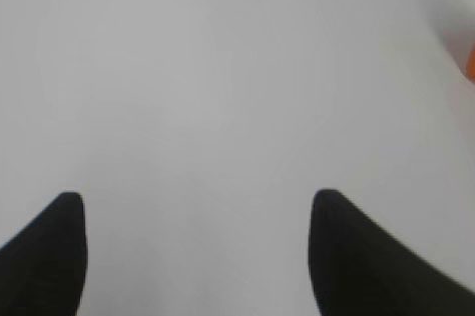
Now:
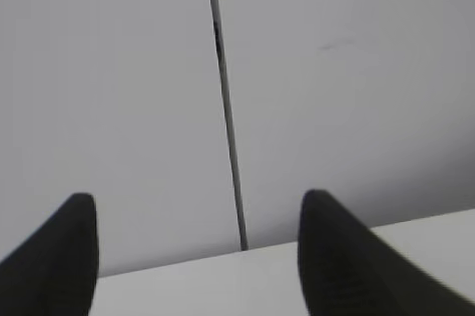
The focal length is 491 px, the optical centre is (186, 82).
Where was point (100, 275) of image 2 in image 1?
out of view
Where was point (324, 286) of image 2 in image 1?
on the gripper
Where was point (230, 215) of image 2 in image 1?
out of view
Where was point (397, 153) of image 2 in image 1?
out of view
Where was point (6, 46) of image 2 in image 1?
out of view
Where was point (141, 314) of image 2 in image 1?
out of view
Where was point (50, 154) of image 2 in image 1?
out of view
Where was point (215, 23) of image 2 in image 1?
out of view
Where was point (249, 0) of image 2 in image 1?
out of view
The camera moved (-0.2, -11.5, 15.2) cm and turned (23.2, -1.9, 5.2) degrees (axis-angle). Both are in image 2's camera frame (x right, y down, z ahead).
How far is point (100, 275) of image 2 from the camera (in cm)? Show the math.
Same point in image 1: out of view, so can't triangulate
Estimated depth ≈ 61.2 cm
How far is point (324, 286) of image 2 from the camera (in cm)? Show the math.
Same point in image 1: it moves with the camera, so can't triangulate
Estimated depth ≈ 10.1 cm
